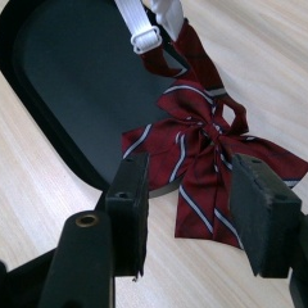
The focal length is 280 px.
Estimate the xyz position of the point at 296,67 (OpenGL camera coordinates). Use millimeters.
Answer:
(130, 79, -249)

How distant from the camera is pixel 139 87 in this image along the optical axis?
282mm

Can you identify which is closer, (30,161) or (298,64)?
(298,64)

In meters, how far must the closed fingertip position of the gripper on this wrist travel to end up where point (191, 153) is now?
0.11

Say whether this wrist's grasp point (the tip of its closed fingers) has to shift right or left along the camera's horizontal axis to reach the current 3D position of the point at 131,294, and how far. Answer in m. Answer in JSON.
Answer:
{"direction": "left", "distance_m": 0.031}

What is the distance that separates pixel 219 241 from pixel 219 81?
5.29 inches

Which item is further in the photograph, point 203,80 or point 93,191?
point 93,191

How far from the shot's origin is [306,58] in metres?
0.25

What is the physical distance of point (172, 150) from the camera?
0.783 ft

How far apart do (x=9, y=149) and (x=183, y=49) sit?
0.822 feet

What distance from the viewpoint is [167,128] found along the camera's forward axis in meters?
0.24

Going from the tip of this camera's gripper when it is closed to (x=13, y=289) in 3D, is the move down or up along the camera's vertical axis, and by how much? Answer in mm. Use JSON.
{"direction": "down", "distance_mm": 21}

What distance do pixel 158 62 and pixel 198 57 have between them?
4.6 centimetres

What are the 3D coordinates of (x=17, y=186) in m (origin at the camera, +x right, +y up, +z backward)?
(-0.139, -0.033, -0.287)

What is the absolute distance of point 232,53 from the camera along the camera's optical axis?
0.27 metres

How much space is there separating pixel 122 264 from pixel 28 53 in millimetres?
327

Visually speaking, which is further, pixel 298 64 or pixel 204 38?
pixel 204 38

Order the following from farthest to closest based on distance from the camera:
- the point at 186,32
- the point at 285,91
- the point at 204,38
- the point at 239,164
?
the point at 204,38
the point at 285,91
the point at 186,32
the point at 239,164

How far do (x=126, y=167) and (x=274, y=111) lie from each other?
0.19 m

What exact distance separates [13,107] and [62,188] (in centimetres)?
11.9

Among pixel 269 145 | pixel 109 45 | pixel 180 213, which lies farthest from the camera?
pixel 109 45

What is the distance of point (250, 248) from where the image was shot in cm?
8.2

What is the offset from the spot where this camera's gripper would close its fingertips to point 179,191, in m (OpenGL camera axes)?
(0.008, -0.022, -0.111)

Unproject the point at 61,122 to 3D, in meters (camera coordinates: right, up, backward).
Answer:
(-0.097, 0.033, -0.294)

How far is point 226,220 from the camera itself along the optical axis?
0.21 m

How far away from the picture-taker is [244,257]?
216 millimetres

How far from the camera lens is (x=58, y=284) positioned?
0.169 ft
